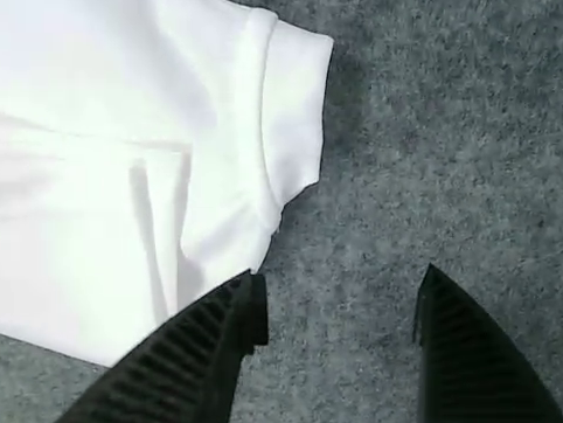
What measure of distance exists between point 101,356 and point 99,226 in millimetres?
53

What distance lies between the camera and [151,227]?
0.189 metres

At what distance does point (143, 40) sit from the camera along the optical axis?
6.91 inches

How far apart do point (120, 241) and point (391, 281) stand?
101mm

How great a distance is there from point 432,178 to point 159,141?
0.097 meters

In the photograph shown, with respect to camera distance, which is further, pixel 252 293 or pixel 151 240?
pixel 151 240

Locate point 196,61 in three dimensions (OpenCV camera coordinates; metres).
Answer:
(-0.027, -0.048, 0.170)

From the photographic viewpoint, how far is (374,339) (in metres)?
0.212

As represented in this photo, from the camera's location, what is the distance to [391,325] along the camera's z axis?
0.209 m

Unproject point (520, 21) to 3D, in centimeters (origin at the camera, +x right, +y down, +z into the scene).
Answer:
(7.8, -6.2, 17.2)

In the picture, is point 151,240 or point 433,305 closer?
point 433,305

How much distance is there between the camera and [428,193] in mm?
191

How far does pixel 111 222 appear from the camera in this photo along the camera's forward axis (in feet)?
0.630

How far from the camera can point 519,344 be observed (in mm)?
210

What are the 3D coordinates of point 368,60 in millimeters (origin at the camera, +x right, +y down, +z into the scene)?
(29, -51, 177)

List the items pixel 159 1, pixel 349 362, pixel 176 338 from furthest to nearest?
pixel 349 362
pixel 159 1
pixel 176 338

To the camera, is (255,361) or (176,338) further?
(255,361)

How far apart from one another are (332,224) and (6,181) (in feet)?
0.386

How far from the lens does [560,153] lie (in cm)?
18.5

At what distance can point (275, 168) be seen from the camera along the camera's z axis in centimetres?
17.4

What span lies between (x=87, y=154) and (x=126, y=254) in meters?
0.037

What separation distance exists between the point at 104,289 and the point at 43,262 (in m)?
0.025

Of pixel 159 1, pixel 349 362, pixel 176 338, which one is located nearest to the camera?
pixel 176 338
